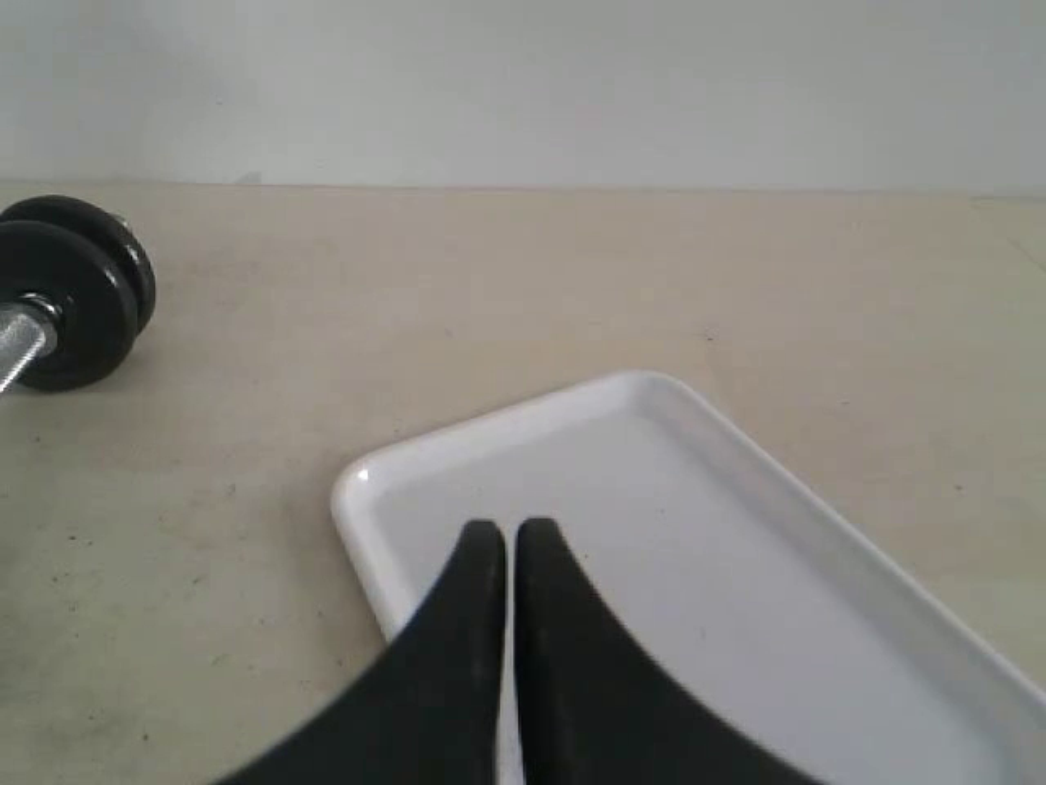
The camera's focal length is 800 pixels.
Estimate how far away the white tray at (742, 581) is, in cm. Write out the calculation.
Physical size ≈ 27.7 cm
Edge pixels: (370, 455), (1011, 666)
Size in pixels = √((1011 - 370)² + (666 - 455)²) = 675 px
Distance from the camera = focal length · physical size / size in pixels = 800 · 27.7 / 675 = 32.8 cm
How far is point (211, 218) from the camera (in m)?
0.612
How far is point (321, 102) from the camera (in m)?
0.623
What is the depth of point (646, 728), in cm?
6.7
